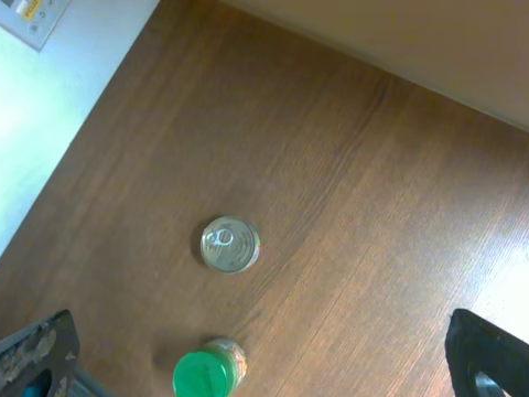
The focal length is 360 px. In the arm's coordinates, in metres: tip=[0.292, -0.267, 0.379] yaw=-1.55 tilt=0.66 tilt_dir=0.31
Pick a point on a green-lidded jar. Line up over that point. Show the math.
Green-lidded jar: at (209, 369)
Spot straight below the gripper: (329, 280)
Gap right in the image: about -0.132 m
Gap up in the image: about -0.096 m
Image right, in the arm's axes = (cos(yaw), sin(yaw)) = (cos(-1.55), sin(-1.55)) = (0.021, -1.000)
Image up, in the arm's axes = (-sin(yaw), cos(yaw)) = (1.000, 0.021)
Move = gap right * image right + gap up * image up = -0.132 * (0.021, -1.000) + (-0.096) * (1.000, 0.021) = (-0.099, 0.130) m
Goal = tip + move = (0.292, -0.267) + (-0.099, 0.130) = (0.193, -0.137) m
Length of the move = sqrt((-0.099)^2 + 0.130^2) = 0.163 m
Lined up before the move (within 0.02 m)? 0.163 >= 0.02, so no
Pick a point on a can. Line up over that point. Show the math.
Can: at (229, 243)
Spot straight below the gripper: (329, 280)
Gap right in the image: about -0.128 m
Gap up in the image: about 0.049 m
Image right, in the arm's axes = (cos(yaw), sin(yaw)) = (cos(-1.55), sin(-1.55)) = (0.021, -1.000)
Image up, in the arm's axes = (-sin(yaw), cos(yaw)) = (1.000, 0.021)
Move = gap right * image right + gap up * image up = -0.128 * (0.021, -1.000) + 0.049 * (1.000, 0.021) = (0.046, 0.129) m
Goal = tip + move = (0.292, -0.267) + (0.046, 0.129) = (0.338, -0.138) m
Length of the move = sqrt(0.046^2 + 0.129^2) = 0.137 m
Lined up before the move (within 0.02 m)? 0.137 >= 0.02, so no
